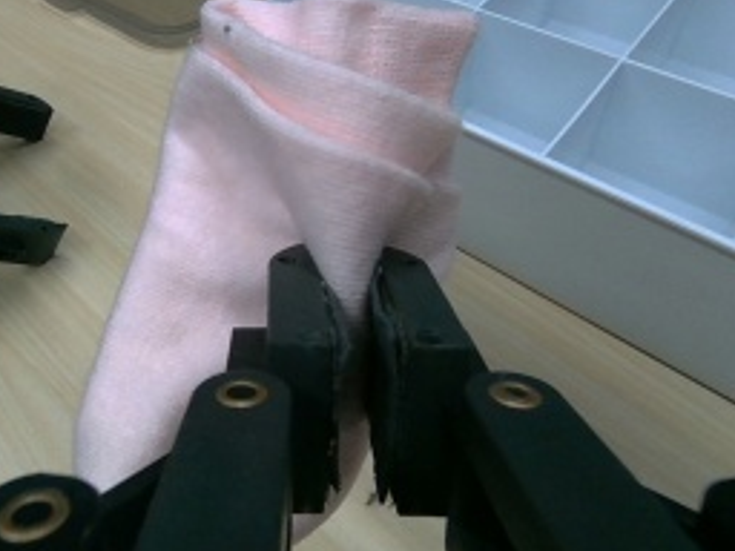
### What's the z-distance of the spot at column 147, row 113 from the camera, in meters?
0.323 m

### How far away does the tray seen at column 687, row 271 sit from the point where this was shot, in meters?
0.188 m

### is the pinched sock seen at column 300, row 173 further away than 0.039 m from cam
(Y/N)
Y

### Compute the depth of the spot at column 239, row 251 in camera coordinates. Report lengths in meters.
0.097 m

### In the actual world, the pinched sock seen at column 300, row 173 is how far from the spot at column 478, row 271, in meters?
0.184 m

